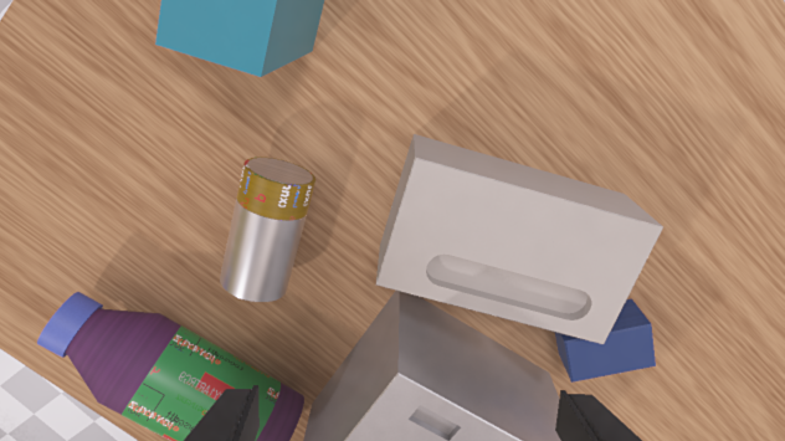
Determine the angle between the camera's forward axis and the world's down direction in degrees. 21°
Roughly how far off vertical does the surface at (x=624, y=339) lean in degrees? 90°
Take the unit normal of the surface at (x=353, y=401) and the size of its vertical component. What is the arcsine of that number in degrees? 0°
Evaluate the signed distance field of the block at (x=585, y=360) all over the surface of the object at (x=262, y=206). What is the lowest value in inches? 5 in
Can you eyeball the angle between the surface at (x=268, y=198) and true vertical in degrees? 90°
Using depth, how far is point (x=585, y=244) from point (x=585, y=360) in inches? 3 in
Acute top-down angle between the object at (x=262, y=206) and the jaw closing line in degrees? 76°
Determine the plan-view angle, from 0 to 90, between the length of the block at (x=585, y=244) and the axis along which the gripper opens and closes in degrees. 13°
